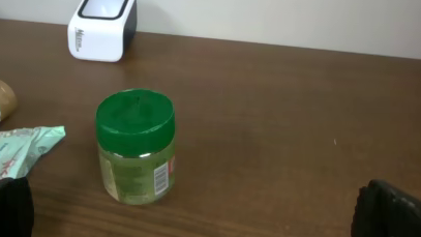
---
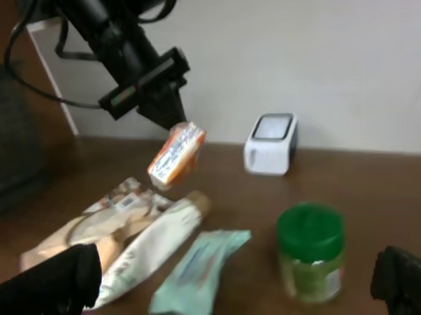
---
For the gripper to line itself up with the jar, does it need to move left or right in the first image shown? left
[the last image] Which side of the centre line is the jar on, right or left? right
